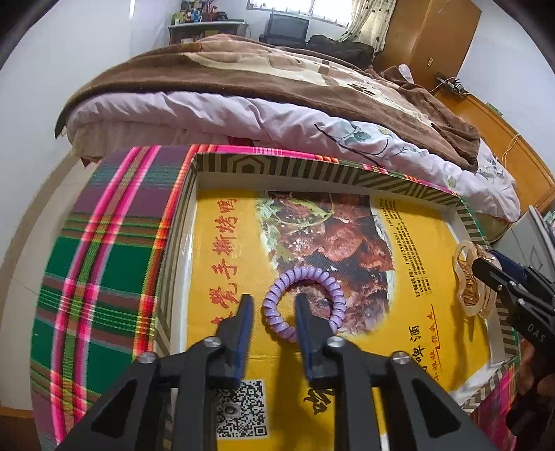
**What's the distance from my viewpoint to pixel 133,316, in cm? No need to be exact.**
It's roughly 11 cm from the lens.

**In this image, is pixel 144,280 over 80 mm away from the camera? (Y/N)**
Y

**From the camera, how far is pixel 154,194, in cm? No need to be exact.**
Somewhere near 17 cm.

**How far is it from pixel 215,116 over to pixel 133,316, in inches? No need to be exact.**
Around 17 in, point to point.

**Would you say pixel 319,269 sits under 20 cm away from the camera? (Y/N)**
Y

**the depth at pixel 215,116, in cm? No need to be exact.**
42 cm from the camera.

